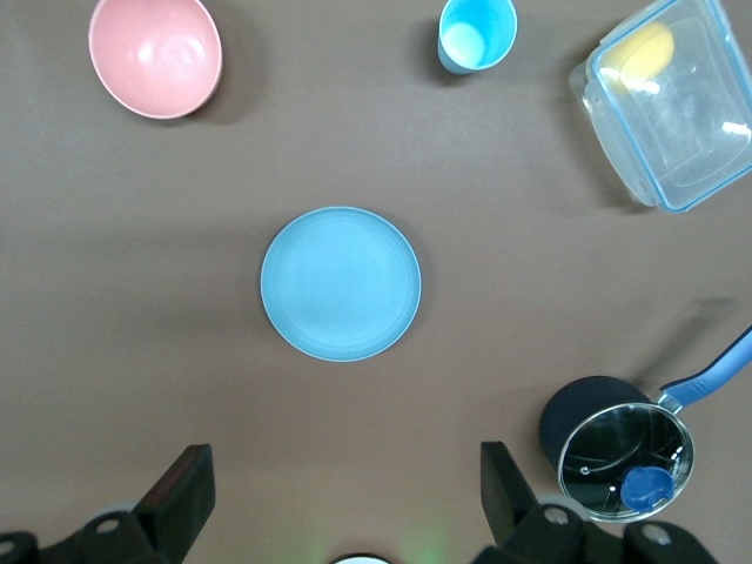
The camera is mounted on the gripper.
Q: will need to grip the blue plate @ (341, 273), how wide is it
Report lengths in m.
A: Around 0.20 m
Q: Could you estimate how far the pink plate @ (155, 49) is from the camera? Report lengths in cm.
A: Around 50 cm
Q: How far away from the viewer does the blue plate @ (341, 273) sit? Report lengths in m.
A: Around 0.58 m
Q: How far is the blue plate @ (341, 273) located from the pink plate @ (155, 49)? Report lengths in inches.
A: Around 13 in
